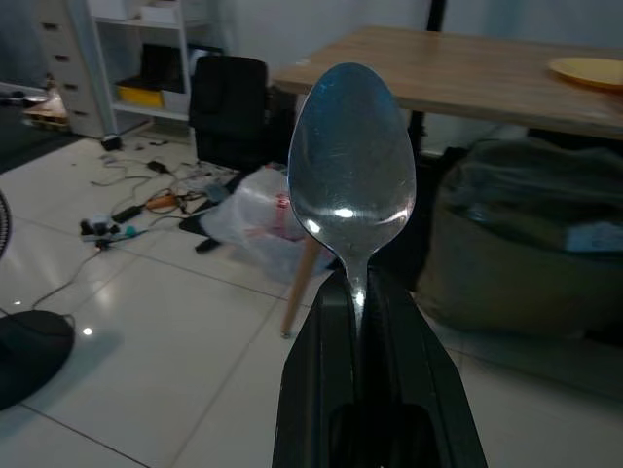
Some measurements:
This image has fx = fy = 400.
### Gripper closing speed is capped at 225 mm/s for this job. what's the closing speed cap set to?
225 mm/s

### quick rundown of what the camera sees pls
The gripper is holding a metal spoon upright in an indoor room with a white tiled floor. Behind it are a wooden-topped table with a yellow plate on it, a black chair and a white shelf unit. Cables, small electrical bits and a plastic bag are lying on the floor, with a large sack-like bag under the table.

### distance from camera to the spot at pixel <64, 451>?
About 793 millimeters.

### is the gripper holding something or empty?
Holding something

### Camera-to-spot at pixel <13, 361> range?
It's roughly 896 millimeters from the lens.

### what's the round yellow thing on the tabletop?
A plate

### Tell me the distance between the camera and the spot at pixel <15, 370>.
About 884 millimeters from the camera.

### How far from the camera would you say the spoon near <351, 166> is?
I'd say 119 millimeters.

